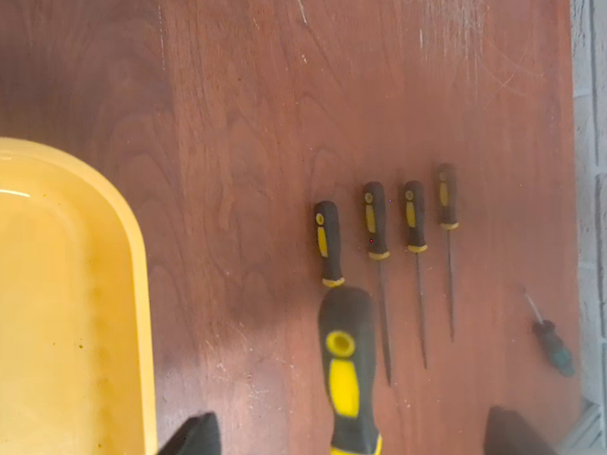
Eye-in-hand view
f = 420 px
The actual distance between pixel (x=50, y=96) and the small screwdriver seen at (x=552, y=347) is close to 61.6 cm.
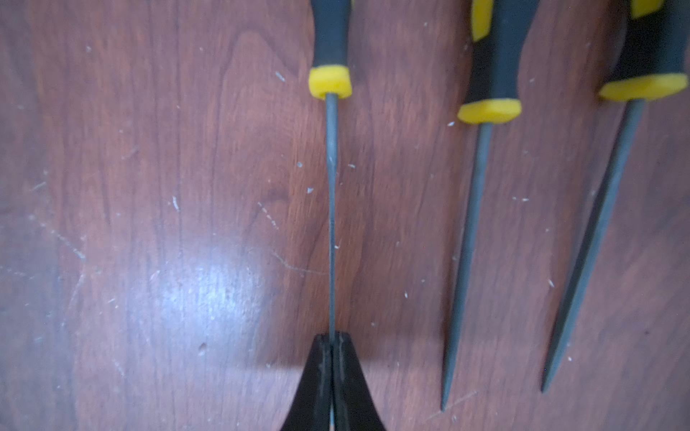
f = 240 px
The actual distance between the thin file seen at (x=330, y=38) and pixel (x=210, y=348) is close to 11.2 cm.
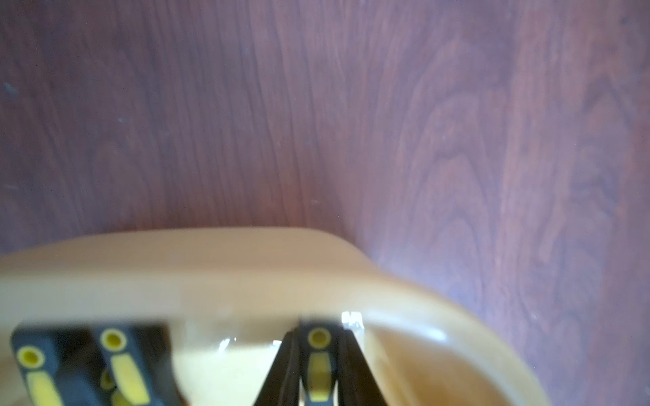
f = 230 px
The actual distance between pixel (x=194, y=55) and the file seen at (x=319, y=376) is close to 11.1 cm.
